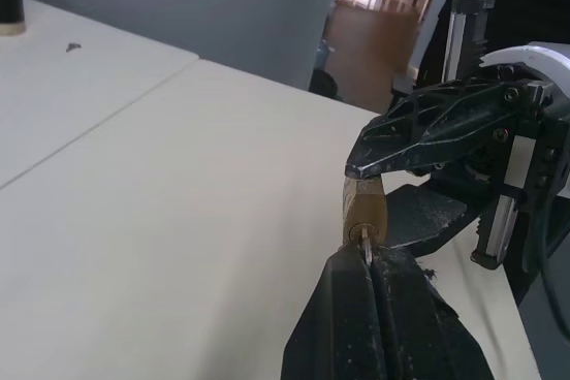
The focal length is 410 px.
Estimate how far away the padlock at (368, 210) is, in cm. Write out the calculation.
True size ≈ 1.1 cm
Edge pixels: (343, 210), (386, 210)
Apparent size = 386 − 343 = 43 px
Depth = focal length × true size / apparent size = 410 × 1.1 / 43 = 10.5 cm
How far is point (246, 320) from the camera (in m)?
0.237
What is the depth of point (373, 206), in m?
0.105
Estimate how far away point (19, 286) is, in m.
0.211
